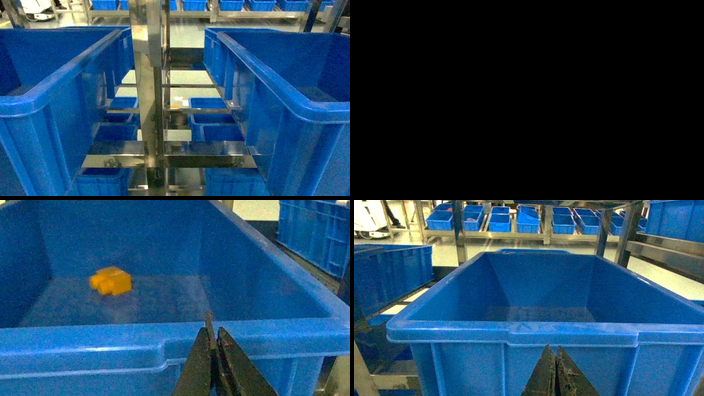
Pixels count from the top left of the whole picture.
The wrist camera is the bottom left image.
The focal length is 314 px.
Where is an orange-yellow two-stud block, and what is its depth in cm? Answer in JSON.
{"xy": [111, 280], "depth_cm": 56.6}
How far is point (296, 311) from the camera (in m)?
0.233
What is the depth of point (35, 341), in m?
0.153
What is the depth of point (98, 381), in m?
0.168
